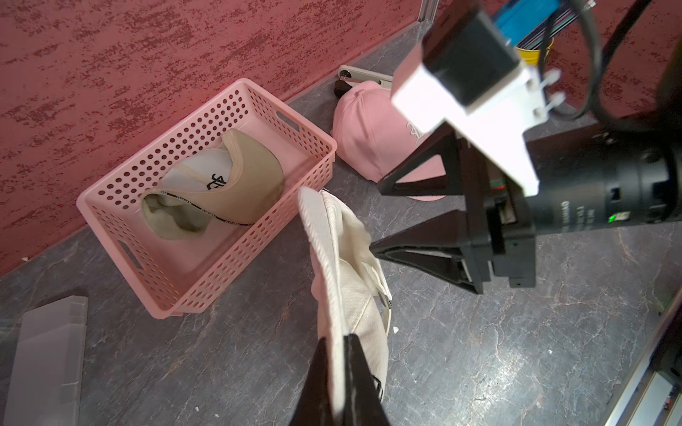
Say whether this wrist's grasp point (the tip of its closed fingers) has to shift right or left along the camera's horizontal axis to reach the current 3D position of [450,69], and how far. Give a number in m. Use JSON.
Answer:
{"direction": "right", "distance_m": 0.046}

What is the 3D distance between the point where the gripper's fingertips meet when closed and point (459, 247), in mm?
85

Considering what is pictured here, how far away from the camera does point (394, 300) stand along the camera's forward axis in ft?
1.221

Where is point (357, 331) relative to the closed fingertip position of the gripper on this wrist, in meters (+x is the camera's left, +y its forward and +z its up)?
(-0.015, 0.091, -0.037)

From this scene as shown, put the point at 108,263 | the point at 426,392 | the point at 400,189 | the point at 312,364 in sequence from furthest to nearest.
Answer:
the point at 108,263 > the point at 426,392 > the point at 400,189 > the point at 312,364

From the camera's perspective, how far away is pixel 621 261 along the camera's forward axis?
38.7 centimetres

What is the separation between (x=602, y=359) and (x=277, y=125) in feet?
2.059

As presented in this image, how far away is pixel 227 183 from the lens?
440mm

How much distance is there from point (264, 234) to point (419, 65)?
1.097 feet

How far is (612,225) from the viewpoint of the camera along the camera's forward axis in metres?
0.130

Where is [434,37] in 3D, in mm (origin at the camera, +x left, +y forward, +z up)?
(-41, 101, 69)

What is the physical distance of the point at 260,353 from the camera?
0.347 meters

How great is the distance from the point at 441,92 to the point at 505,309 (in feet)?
1.249

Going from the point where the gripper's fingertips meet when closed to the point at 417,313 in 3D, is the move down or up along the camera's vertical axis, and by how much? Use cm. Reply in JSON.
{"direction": "down", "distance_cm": 9.5}

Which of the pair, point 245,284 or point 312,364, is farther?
point 245,284

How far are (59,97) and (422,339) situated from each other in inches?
23.60

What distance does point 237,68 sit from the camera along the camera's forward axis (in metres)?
0.462

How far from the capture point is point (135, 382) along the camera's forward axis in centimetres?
33.7

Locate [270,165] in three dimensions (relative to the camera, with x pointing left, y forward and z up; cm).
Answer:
(12.6, 44.9, 8.0)

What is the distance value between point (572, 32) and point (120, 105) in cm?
86.3

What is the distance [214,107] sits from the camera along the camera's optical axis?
45.5 centimetres

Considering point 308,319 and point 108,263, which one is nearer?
point 308,319

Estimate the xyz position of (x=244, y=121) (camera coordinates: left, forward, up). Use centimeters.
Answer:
(20.2, 51.9, 18.2)

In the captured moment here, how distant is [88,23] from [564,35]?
835 millimetres

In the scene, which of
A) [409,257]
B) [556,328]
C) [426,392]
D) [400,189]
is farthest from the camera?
[556,328]

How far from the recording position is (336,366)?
2.81 inches
